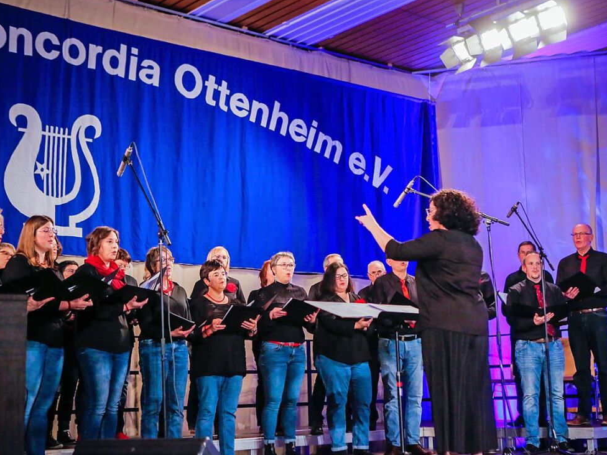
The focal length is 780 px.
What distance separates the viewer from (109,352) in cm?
495

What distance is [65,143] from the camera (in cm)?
646

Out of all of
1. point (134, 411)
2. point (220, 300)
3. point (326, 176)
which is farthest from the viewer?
point (326, 176)

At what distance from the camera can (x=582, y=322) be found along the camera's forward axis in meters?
6.89

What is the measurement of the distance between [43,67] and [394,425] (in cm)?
405

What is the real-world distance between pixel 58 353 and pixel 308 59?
463 cm

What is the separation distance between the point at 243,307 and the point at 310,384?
6.74ft

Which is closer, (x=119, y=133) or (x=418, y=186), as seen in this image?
(x=119, y=133)

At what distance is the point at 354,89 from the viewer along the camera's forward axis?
28.0ft

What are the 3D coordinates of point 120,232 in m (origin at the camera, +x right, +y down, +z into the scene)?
(-1.56, 0.05, 6.65)

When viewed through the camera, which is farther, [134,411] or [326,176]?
[326,176]

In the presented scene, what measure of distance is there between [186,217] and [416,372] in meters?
2.49

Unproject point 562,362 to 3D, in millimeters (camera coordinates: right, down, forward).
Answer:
(2181, 1139, 6556)

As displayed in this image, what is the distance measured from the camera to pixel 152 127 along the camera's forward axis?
703cm

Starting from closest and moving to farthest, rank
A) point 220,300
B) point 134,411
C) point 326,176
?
1. point 220,300
2. point 134,411
3. point 326,176

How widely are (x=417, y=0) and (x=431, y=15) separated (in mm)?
424

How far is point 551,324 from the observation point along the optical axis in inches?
257

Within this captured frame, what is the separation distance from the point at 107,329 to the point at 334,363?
70.0 inches

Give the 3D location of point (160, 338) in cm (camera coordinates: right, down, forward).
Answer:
(-99, 76, 535)

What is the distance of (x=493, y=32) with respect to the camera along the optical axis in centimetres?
734

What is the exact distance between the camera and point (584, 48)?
8625mm

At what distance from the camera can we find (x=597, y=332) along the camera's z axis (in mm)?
6816
